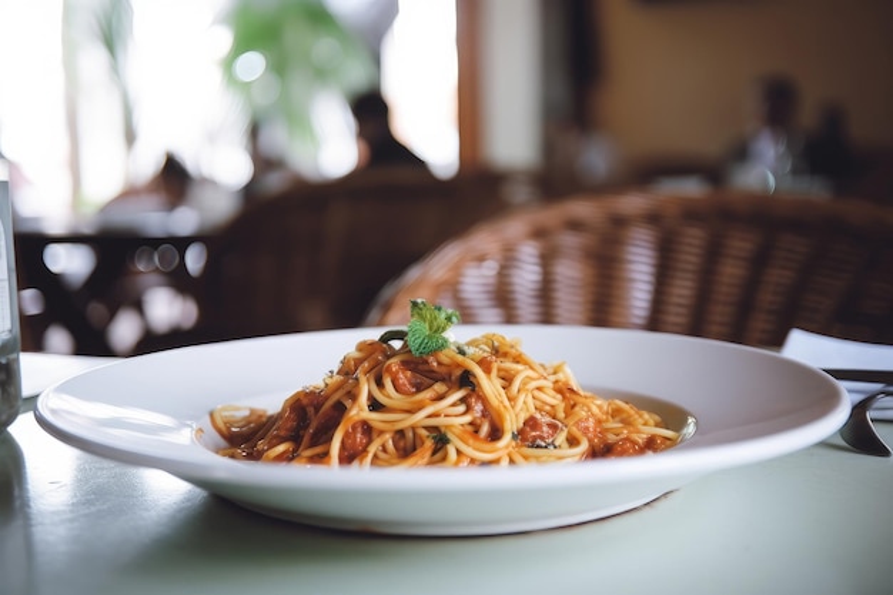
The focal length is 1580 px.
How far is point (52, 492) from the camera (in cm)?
54.7
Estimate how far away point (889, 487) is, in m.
0.546
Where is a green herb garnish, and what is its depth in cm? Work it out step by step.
Location: (425, 328)
Opposite edges: (381, 341), (458, 314)
Size in pixels = √((458 - 381)² + (341 - 314)²) = 82 px
True size ≈ 3.1 cm
Depth = focal length · true size / size in pixels = 1580 · 3.1 / 82 = 59.7 cm
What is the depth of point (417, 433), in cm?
57.7
